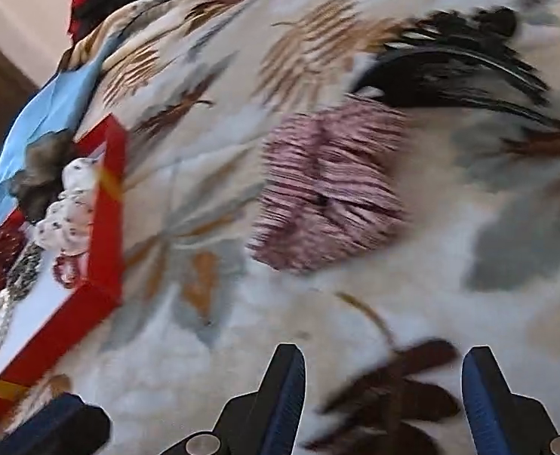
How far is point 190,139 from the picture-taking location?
35.2 centimetres

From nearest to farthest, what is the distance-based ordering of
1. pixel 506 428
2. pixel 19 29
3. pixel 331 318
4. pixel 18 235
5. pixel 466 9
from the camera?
1. pixel 506 428
2. pixel 331 318
3. pixel 466 9
4. pixel 18 235
5. pixel 19 29

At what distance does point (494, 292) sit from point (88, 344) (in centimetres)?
25.6

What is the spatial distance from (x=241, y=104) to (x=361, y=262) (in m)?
0.197

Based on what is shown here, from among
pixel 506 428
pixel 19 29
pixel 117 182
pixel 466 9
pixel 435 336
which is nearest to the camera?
pixel 506 428

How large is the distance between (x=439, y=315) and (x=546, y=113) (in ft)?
0.344

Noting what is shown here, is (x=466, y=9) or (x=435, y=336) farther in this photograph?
(x=466, y=9)

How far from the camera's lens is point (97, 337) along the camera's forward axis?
0.940 feet

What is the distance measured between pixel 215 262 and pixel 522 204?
0.163 m

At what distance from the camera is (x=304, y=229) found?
19.7 cm

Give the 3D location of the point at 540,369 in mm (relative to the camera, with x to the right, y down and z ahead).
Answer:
(78, 44, 121)

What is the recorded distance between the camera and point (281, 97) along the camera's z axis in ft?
1.044

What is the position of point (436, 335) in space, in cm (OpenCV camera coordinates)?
(5.4, 3.8, 15.2)

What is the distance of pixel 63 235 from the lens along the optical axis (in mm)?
351

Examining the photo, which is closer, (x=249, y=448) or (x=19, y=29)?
(x=249, y=448)

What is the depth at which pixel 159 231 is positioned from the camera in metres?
0.313

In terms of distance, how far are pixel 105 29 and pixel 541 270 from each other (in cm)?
79.7

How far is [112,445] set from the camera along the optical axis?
21.9 centimetres

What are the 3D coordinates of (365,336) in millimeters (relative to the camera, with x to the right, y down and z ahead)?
(32, 42, 171)

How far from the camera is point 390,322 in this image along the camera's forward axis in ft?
0.549

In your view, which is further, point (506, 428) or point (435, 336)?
point (435, 336)

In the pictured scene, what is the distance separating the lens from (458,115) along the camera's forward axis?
0.684 ft

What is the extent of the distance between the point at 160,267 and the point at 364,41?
19.6 centimetres
